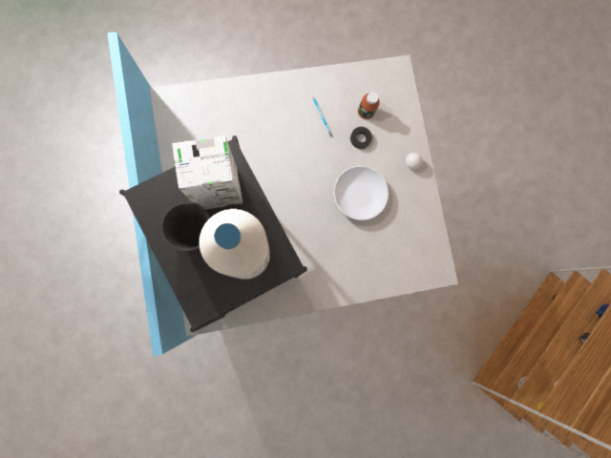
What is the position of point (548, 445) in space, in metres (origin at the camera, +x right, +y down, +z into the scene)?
(1.086, 0.966, 2.066)

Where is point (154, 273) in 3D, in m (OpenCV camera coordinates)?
(-0.335, 0.098, 1.071)

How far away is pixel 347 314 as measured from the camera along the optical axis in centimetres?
209.1

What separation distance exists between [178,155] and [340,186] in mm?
724

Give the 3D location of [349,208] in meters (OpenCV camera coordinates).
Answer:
(0.128, -0.060, 1.359)

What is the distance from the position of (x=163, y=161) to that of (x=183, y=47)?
107.9cm

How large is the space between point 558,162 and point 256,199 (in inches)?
75.31

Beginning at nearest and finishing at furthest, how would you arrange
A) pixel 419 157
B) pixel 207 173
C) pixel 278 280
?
pixel 207 173, pixel 278 280, pixel 419 157

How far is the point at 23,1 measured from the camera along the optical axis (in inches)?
86.18

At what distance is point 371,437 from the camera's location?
203.0 centimetres

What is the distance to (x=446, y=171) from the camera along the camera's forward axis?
2201mm

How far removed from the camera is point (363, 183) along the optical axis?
1374 mm

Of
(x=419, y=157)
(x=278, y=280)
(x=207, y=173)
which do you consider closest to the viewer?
(x=207, y=173)

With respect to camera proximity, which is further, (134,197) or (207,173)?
(134,197)

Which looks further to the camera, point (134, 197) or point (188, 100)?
point (188, 100)

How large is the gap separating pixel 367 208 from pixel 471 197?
1.027 metres

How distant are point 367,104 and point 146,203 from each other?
712 mm

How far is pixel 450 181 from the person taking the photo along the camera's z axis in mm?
2195

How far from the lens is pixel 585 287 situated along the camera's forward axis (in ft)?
6.467

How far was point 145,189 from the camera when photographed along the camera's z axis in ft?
2.858

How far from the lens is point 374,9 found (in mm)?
2284

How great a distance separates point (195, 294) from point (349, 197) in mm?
643

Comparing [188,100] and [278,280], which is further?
[188,100]
